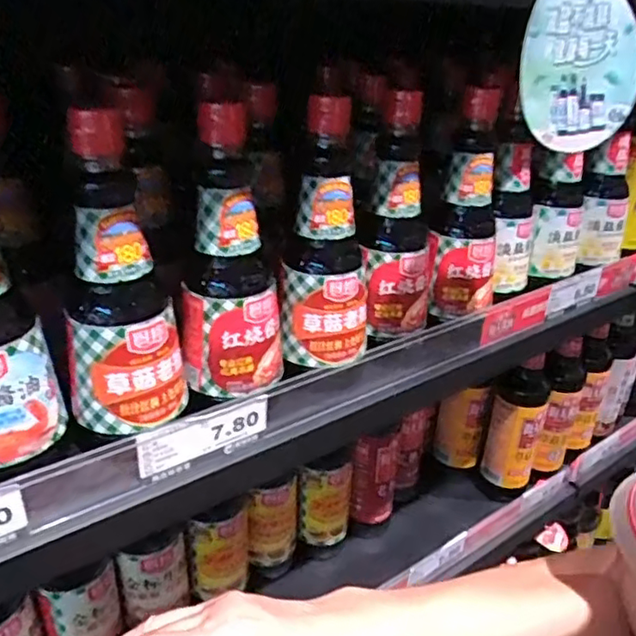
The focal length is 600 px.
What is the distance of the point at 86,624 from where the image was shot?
0.512 m

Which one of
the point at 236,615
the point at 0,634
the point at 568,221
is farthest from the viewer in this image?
the point at 568,221

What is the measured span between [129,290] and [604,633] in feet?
1.185

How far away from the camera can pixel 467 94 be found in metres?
0.474

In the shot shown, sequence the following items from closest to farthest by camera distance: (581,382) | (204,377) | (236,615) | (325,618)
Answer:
(236,615) < (325,618) < (204,377) < (581,382)

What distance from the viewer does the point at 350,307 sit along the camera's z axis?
445mm

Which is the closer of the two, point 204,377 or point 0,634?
point 204,377

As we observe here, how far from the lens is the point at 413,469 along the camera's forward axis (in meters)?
0.741

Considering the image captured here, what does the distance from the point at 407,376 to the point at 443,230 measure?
131 millimetres

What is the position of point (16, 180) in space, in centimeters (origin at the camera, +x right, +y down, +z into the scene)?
(-19.1, -8.7, 38.0)

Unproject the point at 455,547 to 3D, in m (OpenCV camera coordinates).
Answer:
(0.154, 0.257, 0.671)

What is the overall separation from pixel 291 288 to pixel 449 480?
1.566 ft

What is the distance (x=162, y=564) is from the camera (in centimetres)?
53.7

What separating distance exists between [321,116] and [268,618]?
0.309 m

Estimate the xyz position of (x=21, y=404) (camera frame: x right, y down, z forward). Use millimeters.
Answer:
(-170, 50, 345)

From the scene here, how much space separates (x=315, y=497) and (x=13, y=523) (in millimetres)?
366

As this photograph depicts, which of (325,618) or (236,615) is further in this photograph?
(325,618)

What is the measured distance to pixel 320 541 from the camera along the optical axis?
0.669m

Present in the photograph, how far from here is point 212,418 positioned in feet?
1.271

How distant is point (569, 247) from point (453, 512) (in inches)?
14.06

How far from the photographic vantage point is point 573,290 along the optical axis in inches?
23.72

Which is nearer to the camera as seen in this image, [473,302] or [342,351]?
[342,351]

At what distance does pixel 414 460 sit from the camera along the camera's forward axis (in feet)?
2.403
